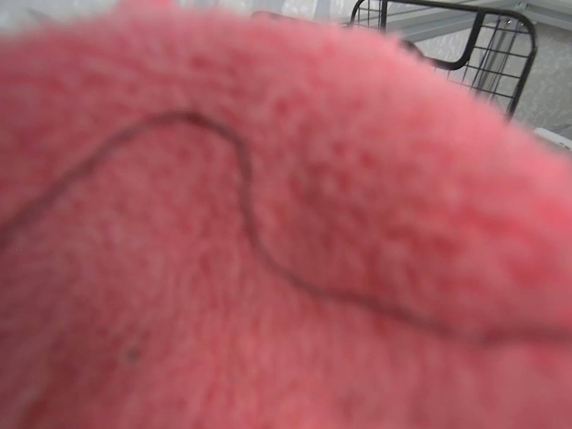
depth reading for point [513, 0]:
49 centimeters.
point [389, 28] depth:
36 centimeters.
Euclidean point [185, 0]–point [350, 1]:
19 centimeters.
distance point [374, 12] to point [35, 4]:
33 centimeters.
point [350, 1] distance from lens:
33 centimeters.
